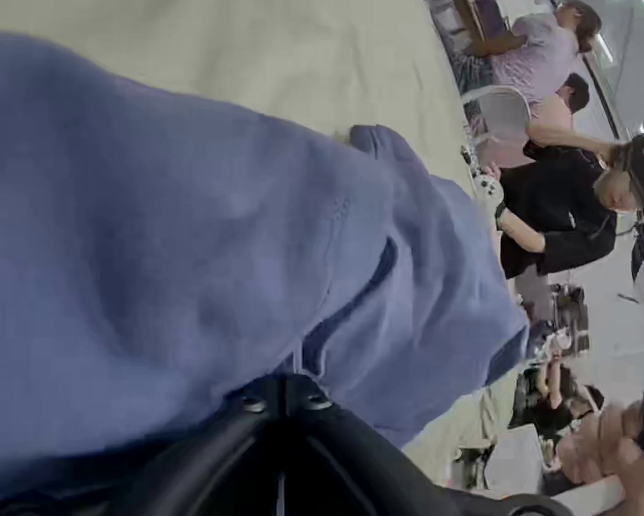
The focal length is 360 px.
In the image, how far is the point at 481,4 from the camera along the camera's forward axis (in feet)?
5.07

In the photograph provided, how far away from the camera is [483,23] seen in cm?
160.3

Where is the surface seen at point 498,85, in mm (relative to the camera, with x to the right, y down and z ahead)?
(685, -618, 1140)

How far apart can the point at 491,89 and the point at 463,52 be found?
0.27 meters

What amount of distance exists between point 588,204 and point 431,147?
36.41 inches

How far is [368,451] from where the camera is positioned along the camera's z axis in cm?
7.5

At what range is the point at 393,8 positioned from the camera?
1.340 ft

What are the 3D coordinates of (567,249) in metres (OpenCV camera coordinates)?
(0.786, -0.005, 0.983)

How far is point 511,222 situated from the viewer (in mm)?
958

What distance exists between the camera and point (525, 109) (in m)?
1.17

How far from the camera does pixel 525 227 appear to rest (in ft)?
3.20

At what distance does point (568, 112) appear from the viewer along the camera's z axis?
1.49 meters

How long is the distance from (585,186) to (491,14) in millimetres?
1318

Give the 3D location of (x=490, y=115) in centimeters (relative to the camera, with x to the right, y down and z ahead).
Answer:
(70.1, -55.6, 128.4)

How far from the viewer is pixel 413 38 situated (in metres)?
0.46
